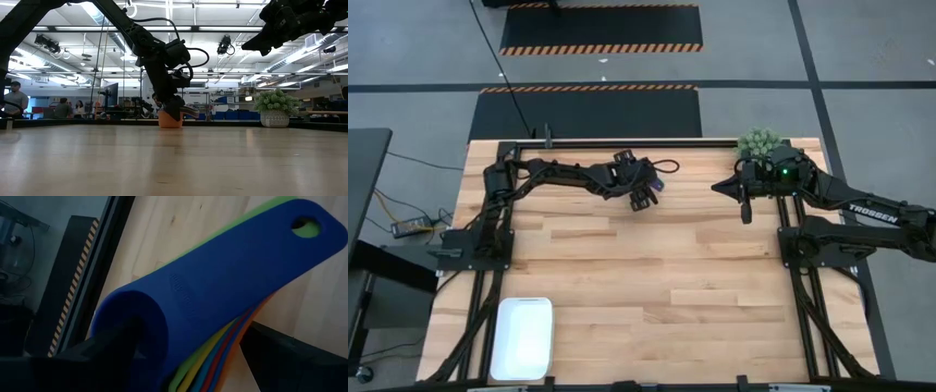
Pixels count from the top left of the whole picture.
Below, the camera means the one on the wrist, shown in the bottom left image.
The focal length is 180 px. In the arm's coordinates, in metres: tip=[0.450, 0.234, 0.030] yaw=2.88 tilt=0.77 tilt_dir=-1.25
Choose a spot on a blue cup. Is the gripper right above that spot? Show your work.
Blue cup: pixel (218, 277)
Where the gripper would land: (191, 326)
Gap right in the picture ≈ 0.027 m
Gap up in the picture ≈ 0.016 m
Picture right, in the arm's axes = (cos(yaw), sin(yaw)) = (cos(2.88), sin(2.88)) = (-0.966, 0.259)
Picture up, in the arm's axes = (-sin(yaw), cos(yaw)) = (-0.259, -0.966)
Move = gap right * picture right + gap up * picture up = 0.027 * (-0.966, 0.259) + 0.016 * (-0.259, -0.966) = (-0.030, -0.008) m
Goal = tip + move = (0.450, 0.234) + (-0.030, -0.008) = (0.420, 0.226) m
Length of the move = sqrt((-0.030)^2 + (-0.008)^2) = 0.031 m
Lined up (within 0.02 m)? 0.031 >= 0.02, so no
